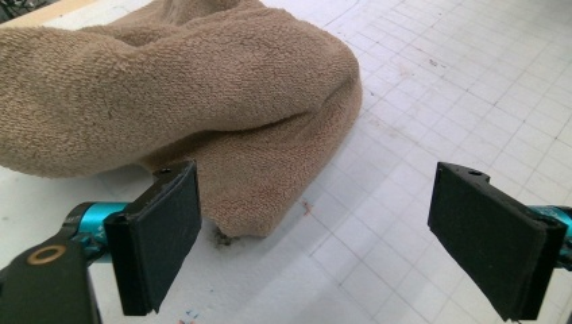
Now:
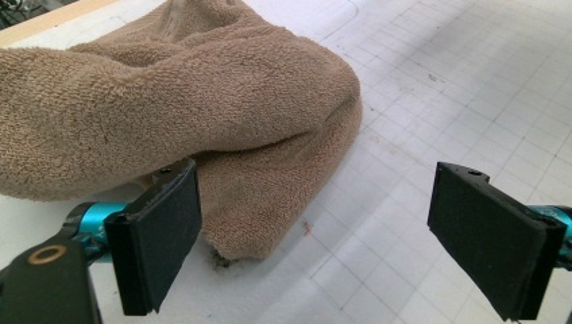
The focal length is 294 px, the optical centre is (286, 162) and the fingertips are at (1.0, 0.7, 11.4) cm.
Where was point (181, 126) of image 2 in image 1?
[182, 102]
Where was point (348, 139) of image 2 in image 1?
[348, 121]
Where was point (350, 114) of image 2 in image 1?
[349, 96]
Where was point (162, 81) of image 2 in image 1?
[163, 58]
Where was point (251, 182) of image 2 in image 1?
[251, 161]
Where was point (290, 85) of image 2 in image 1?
[289, 65]
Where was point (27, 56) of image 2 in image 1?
[33, 34]
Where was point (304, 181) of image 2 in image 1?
[303, 160]
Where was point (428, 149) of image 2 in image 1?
[428, 132]
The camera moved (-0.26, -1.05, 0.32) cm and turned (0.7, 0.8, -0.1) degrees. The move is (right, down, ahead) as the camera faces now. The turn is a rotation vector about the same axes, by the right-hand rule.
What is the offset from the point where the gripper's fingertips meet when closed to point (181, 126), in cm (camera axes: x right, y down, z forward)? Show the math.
Match in image 1: (182, 102)
Lens distortion: small
With the camera's turn undone = (182, 102) rotated by (-0.7, -0.8, 0.1) degrees = (178, 105)
Parallax in y = 105 − 126 = -21 px
Pixels from centre = 105 − 162 = -57 px
Depth = (focal length × move down − pixels from centre × move ahead) / parallax = (294 × (-1.05) − (-57) × 0.32) / (-21) = (-308.7 − (-18.24)) / (-21) = -290.46 / (-21) = 13.8 cm
Right of the camera = (x − centre x) × depth / focal length = (181 − 286) × 13.8 / 294 = -4.9 cm
Down from the camera = (y − centre y) × depth / focal length = (126 − 162) × 13.8 / 294 = -1.7 cm
From the fingertips = (right, down, depth) − fingertips = (-4.9, -1.7, 13.8) − (1.0, 0.7, 11.4) = (-5.9, -2.4, 2.4) cm
Between the fingers? no
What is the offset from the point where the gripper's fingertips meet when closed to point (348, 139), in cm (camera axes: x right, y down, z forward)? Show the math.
Match in image 1: (348, 121)
Lens distortion: small
With the camera's turn undone = (348, 121) rotated by (-0.7, -0.8, 0.1) degrees = (344, 125)
Parallax in y = 125 − 139 = -14 px
Pixels from centre = 125 − 162 = -37 px
Depth = (focal length × move down − pixels from centre × move ahead) / parallax = (294 × (-1.05) − (-37) × 0.32) / (-14) = (-308.7 − (-11.84)) / (-14) = -296.86 / (-14) = 21.2 cm
Right of the camera = (x − centre x) × depth / focal length = (348 − 286) × 21.2 / 294 = 4.5 cm
Down from the camera = (y − centre y) × depth / focal length = (139 − 162) × 21.2 / 294 = -1.7 cm
From the fingertips = (right, down, depth) − fingertips = (4.5, -1.7, 21.2) − (1.0, 0.7, 11.4) = (3.5, -2.4, 9.8) cm
Between the fingers? no
